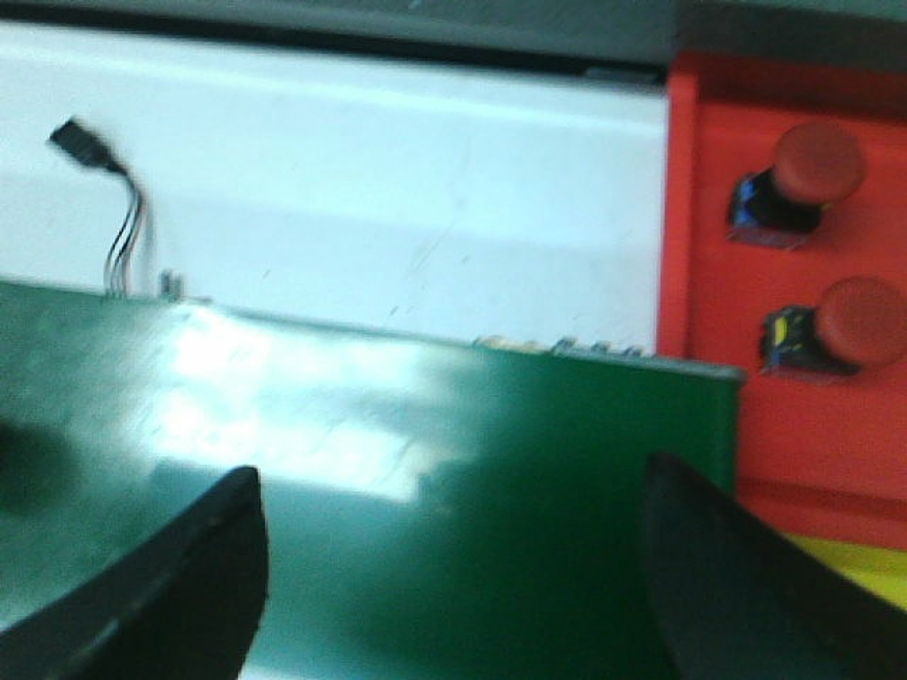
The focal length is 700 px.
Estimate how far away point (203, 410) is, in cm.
29.1
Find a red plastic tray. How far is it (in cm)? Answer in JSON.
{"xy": [824, 446], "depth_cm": 34.6}
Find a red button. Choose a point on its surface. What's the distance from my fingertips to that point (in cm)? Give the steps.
Where the fingertips would meet: at (466, 515), depth: about 11.7 cm
Red button: at (819, 166), depth: about 29.9 cm
Ahead = object depth - fingertip depth = 29.9 - 11.7 = 18.2 cm
Right of the fingertips: about 15.4 cm
Down from the fingertips: about -9.9 cm
Total distance = sqrt(ahead^2 + right^2 + down^2) = sqrt(18.2^2 + 15.4^2 + (-9.9)^2) = 25.8 cm
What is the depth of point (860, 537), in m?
0.31
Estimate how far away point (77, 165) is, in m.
0.39
